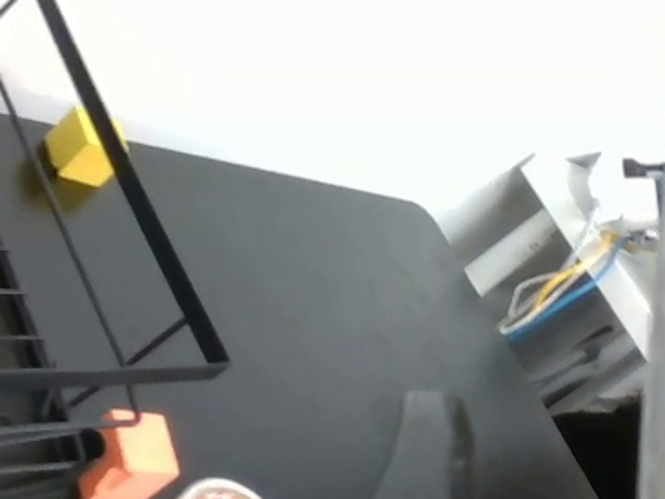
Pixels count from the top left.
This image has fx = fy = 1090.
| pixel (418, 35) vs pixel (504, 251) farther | Pixel (504, 251). |
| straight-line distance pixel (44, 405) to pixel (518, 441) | 55.1 centimetres. |
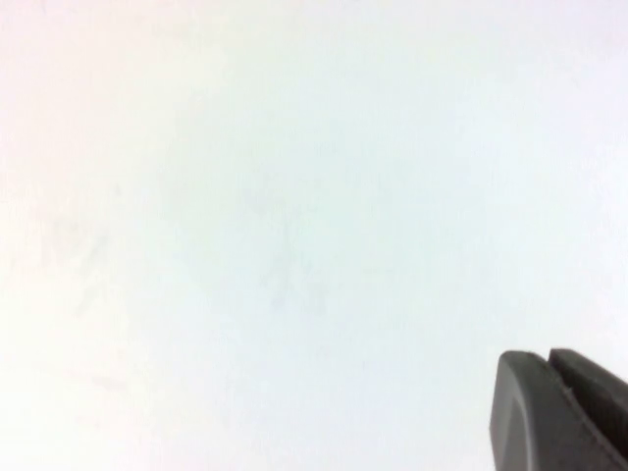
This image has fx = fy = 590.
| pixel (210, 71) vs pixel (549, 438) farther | Pixel (210, 71). |
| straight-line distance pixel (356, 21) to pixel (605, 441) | 33.0 centimetres. |
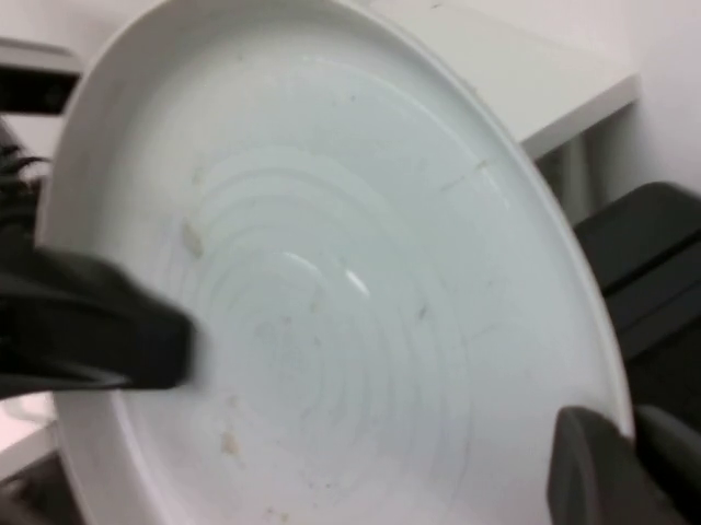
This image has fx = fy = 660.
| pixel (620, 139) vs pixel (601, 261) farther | Pixel (620, 139). |
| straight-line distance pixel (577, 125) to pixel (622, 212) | 13.0 centimetres. |
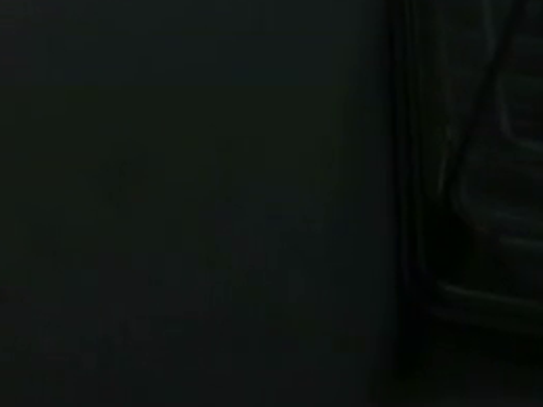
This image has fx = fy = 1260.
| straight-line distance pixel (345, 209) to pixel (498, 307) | 7.4 centimetres. |
